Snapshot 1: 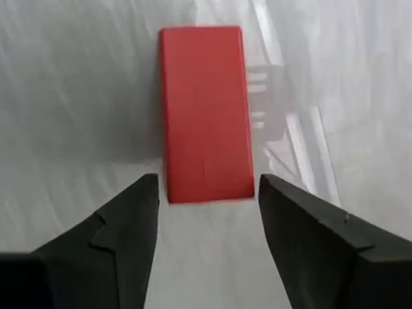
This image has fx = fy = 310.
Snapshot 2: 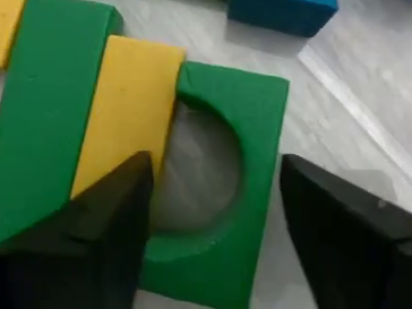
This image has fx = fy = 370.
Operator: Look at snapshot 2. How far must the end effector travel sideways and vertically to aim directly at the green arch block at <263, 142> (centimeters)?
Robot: right by 0.9 cm and up by 1.5 cm
